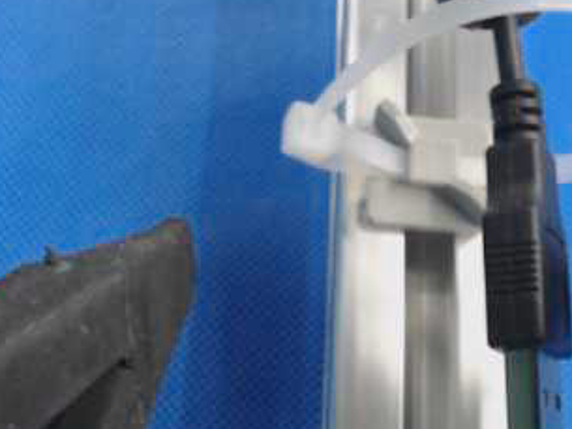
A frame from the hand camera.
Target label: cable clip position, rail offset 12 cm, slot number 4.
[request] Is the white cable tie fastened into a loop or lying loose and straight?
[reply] The white cable tie is fastened into a loop.
[request] Find the distance between pixel (x=274, y=21) and the camera. (in cm) Answer in a sentence.
[reply] The z-distance from the camera to pixel (x=274, y=21) is 24.7 cm.
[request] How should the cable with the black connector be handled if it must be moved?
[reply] Hold the connector body; avoid pulling the cable.
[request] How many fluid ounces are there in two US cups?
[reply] 16 US fluid ounces
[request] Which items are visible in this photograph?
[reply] Metal rail, cable tie, grey clip, black connector, dark gripper finger, blue surface
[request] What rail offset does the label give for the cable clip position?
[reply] The label gives a rail offset of 12 cm.
[request] Identify the one closer to the camera: the plug at (x=527, y=263) or pixel (x=145, y=177). Answer in a sentence.
[reply] In the comparison between the plug at (x=527, y=263) and pixel (x=145, y=177), the closer to the camera is the plug at (x=527, y=263).
